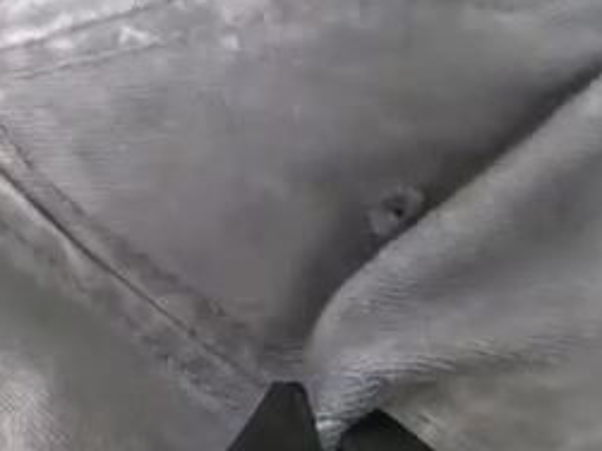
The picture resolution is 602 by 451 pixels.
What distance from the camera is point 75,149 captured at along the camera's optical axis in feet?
0.39

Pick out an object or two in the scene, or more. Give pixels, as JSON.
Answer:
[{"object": "crown", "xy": [466, 123]}]

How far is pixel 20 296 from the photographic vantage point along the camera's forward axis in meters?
0.12

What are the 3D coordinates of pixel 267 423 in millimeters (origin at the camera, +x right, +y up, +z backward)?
(-4, -23, -90)

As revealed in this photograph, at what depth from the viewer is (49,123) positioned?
0.386ft

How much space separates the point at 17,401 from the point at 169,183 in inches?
1.75

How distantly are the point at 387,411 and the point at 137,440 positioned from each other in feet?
0.16

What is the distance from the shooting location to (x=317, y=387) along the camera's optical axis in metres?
0.11

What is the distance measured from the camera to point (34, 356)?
0.12 meters

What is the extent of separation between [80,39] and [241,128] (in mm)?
29

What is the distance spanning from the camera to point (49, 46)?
0.12 m

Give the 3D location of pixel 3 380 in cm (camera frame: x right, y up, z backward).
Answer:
(-4.9, -2.6, -12.4)

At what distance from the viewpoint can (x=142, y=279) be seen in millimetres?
125

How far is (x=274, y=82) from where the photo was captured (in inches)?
4.93
